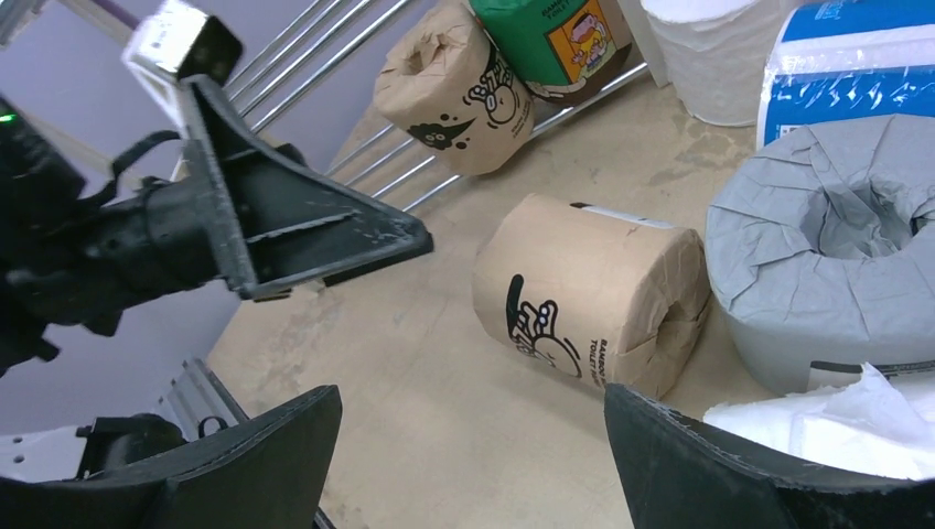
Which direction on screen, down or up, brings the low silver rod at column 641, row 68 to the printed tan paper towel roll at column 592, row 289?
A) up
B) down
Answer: B
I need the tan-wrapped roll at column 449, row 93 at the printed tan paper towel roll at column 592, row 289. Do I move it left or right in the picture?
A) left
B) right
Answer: B
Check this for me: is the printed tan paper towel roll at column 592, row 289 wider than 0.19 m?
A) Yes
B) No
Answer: B
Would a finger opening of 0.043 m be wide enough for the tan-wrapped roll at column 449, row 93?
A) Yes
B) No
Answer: B
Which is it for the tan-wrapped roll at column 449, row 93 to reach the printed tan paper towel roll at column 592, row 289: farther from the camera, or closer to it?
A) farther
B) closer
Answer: B
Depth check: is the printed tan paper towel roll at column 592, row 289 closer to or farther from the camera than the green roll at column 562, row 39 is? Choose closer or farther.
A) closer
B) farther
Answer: A
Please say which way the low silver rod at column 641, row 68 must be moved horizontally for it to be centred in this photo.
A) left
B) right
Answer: A
